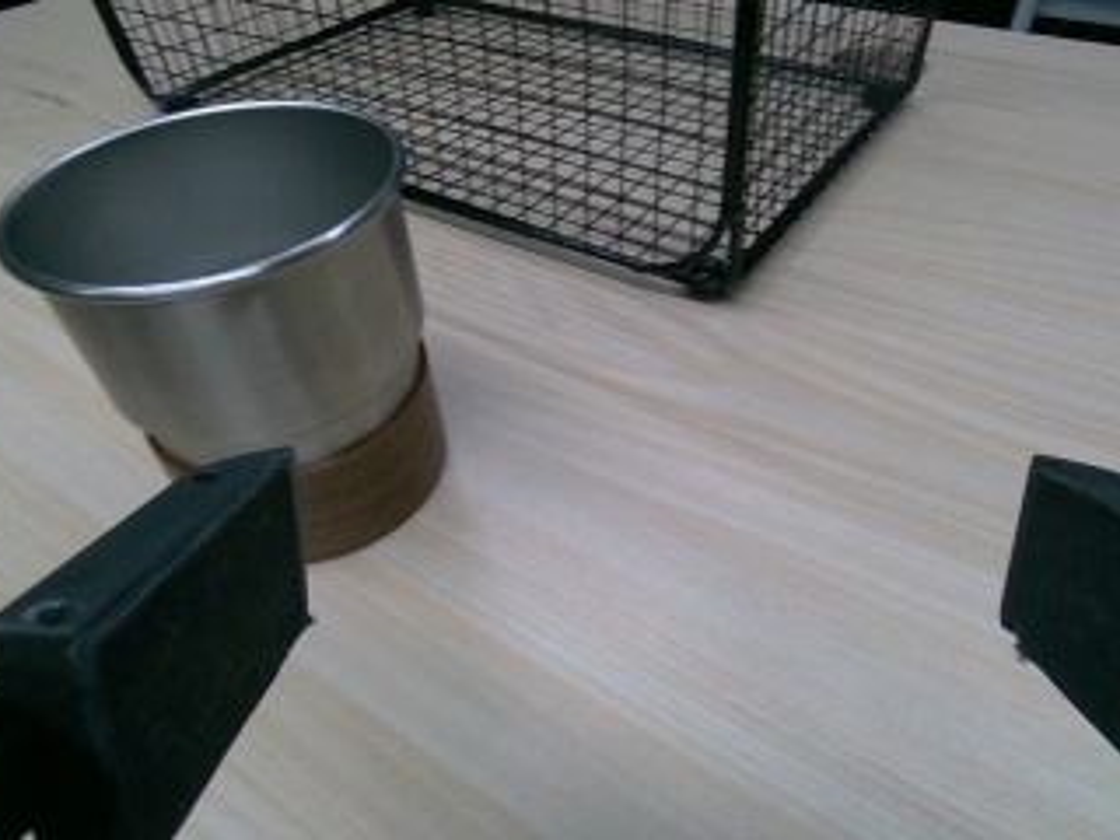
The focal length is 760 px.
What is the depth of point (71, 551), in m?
0.191
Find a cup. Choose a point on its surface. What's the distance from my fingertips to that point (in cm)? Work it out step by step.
Where the fingertips would meet: at (636, 463), depth ≈ 11.2 cm
Cup: at (246, 295), depth ≈ 13.0 cm
Forward = object depth - fingertip depth = 13.0 - 11.2 = 1.8 cm
Right of the fingertips ≈ -6.5 cm
Down from the fingertips ≈ -2.8 cm
Total distance = √(forward² + right² + down²) = √(1.8² + (-6.5)² + (-2.8)²) = 7.3 cm
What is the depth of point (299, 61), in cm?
42.6
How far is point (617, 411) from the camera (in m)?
0.220
